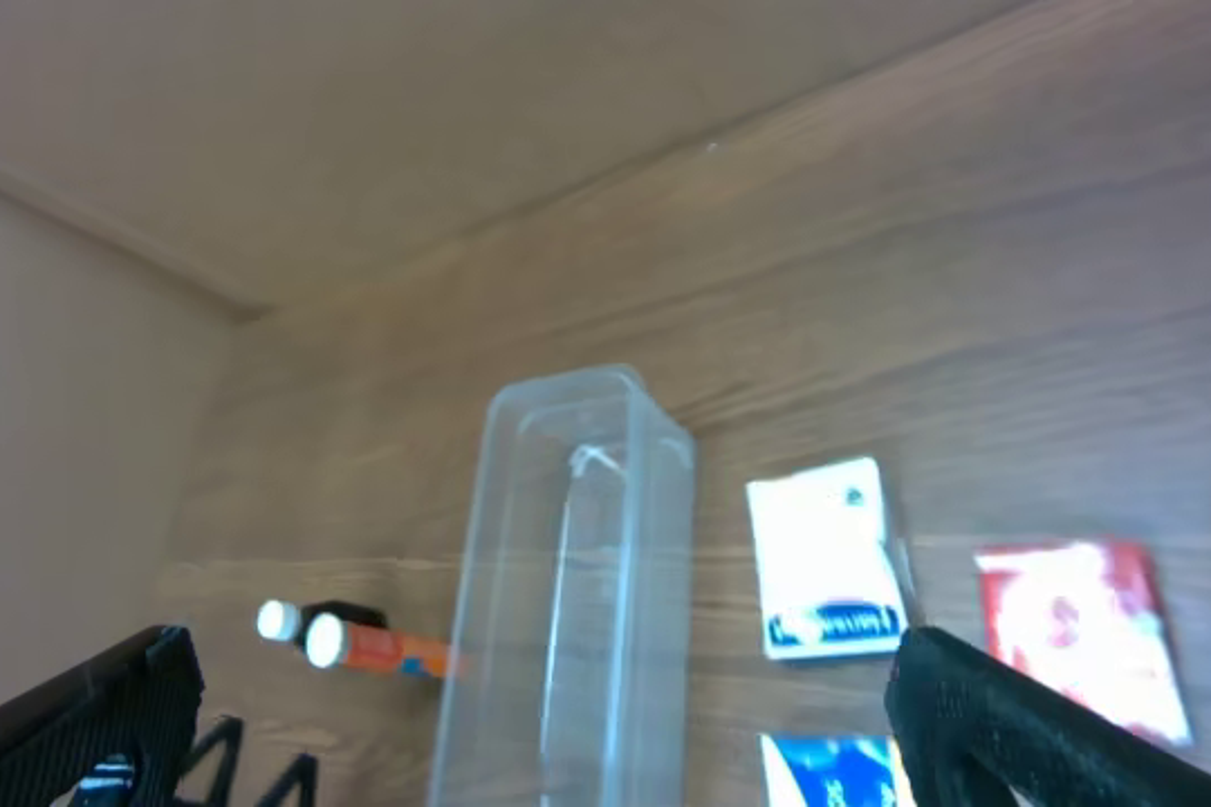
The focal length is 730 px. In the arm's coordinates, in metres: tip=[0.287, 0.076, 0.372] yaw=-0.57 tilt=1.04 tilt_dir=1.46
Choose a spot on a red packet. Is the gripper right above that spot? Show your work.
Red packet: at (1070, 601)
Spot straight below the gripper: (985, 738)
Gap right in the image ≈ 0.053 m
Gap up in the image ≈ 0.060 m
Image right, in the arm's axes = (cos(yaw), sin(yaw)) = (cos(-0.57), sin(-0.57)) = (0.842, -0.540)
Image up, in the arm's axes = (-sin(yaw), cos(yaw)) = (0.540, 0.842)
Move = gap right × image right + gap up × image up = 0.053 × (0.842, -0.540) + 0.060 × (0.540, 0.842) = (0.077, 0.022) m
Goal = tip + move = (0.287, 0.076) + (0.077, 0.022) = (0.364, 0.098) m
Length of the move = √(0.077² + 0.022²) = 0.080 m
Lined up (within 0.02 m)? 0.080 ≥ 0.02, so no
